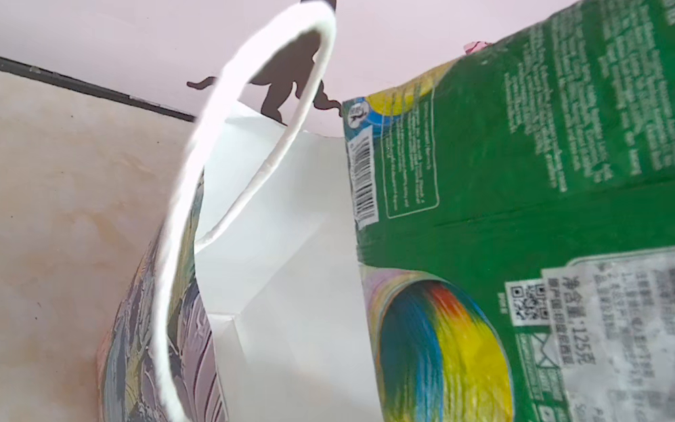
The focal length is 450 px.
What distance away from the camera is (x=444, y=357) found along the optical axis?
156mm

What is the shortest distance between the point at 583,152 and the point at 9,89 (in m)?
0.545

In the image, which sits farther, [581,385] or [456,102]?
[456,102]

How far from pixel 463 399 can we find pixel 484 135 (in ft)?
0.253

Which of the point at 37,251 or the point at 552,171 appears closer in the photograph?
the point at 552,171

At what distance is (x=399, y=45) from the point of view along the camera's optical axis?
2.272 ft

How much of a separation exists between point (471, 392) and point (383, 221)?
60 millimetres

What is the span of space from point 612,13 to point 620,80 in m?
0.017

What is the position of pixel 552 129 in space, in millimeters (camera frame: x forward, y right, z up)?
(145, 57, 21)

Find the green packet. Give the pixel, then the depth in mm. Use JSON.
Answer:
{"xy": [593, 126], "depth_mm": 138}

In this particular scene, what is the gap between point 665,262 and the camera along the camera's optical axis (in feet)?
0.418

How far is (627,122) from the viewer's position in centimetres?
13.4

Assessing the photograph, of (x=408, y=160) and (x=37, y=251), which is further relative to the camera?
(x=37, y=251)

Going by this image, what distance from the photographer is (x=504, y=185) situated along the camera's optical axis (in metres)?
0.151

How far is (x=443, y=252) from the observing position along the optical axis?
16.1 cm

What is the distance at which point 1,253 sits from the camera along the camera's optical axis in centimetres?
34.5

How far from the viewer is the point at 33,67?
1.661 feet

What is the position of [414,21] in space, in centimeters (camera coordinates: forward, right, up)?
(67.1, 9.5, 24.0)
